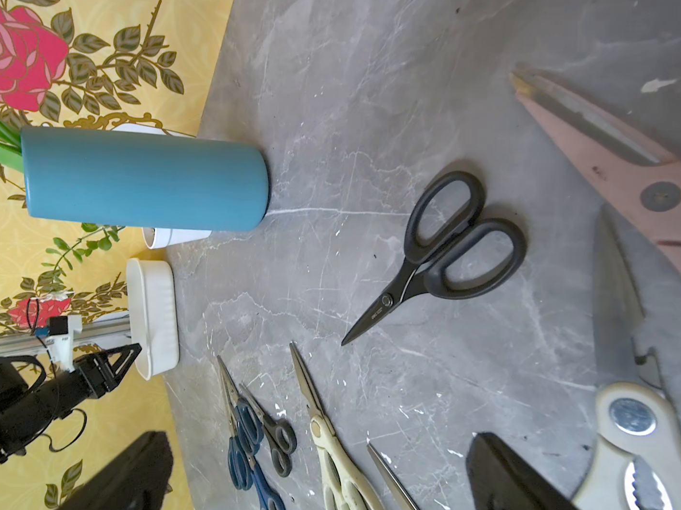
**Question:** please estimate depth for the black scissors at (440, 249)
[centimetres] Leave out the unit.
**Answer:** 23

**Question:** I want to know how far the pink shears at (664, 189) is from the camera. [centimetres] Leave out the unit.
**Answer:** 16

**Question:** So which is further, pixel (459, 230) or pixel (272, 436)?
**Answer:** pixel (272, 436)

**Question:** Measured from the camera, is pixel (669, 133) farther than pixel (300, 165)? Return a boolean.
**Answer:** false

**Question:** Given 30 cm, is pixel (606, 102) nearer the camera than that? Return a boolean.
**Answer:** true

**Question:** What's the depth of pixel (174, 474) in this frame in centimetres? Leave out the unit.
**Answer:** 70

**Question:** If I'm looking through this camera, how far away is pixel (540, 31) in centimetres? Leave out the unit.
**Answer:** 19

